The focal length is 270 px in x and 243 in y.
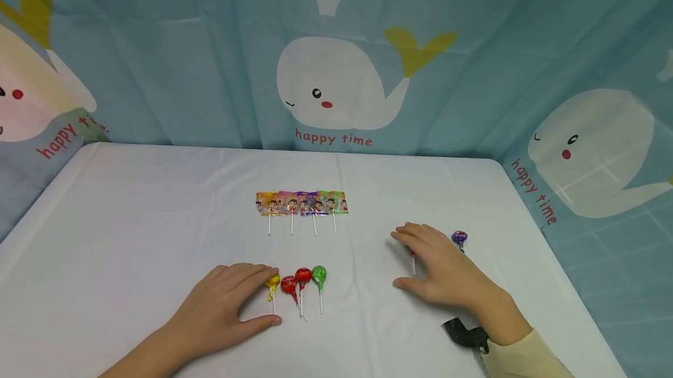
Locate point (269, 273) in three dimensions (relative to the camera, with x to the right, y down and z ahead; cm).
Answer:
(-10.5, 14.7, 41.6)

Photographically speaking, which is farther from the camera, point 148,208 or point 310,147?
point 310,147

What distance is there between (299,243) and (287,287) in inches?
3.67

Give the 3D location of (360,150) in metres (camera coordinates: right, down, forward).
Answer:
(0.059, -0.106, 0.662)

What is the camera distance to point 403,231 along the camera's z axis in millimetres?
480

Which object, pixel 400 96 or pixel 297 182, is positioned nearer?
pixel 400 96

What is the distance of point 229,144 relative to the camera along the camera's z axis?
0.63m

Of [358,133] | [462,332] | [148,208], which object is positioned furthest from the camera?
[358,133]

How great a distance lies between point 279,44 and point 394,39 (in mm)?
191

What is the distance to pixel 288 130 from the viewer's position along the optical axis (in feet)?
2.02

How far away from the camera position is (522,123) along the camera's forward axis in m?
0.62

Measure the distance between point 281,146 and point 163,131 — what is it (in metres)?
0.26

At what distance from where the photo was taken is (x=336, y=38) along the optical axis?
434 mm

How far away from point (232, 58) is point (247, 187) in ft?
0.88

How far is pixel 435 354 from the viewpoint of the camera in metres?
0.40

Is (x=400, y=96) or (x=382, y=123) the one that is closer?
(x=400, y=96)

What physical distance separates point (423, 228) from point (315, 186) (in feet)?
0.80

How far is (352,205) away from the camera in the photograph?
564 millimetres

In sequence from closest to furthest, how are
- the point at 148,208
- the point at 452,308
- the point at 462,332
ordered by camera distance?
the point at 462,332 < the point at 452,308 < the point at 148,208

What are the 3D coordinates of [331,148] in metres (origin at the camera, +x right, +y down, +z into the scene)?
(-0.011, -0.110, 0.645)

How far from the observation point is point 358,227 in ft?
1.75

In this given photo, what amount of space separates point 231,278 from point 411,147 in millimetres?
517

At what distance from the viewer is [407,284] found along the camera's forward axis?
1.433 ft
